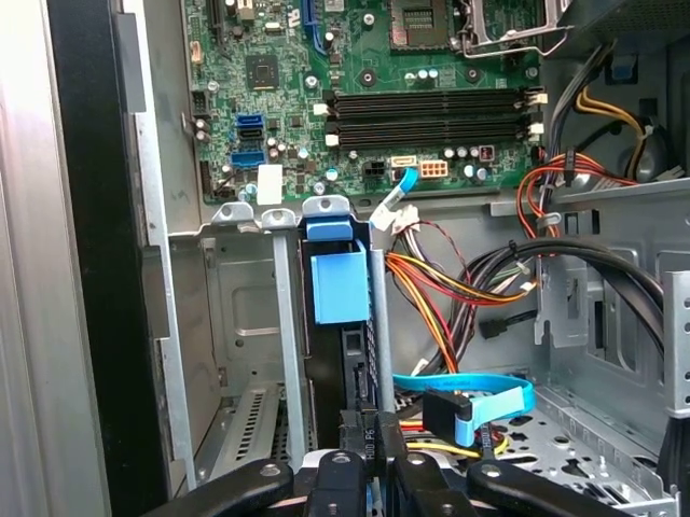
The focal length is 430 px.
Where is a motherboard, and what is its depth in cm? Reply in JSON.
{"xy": [321, 96], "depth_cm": 29.5}
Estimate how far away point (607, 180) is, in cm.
27.8
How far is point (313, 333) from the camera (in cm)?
16.7
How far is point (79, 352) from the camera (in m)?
0.312
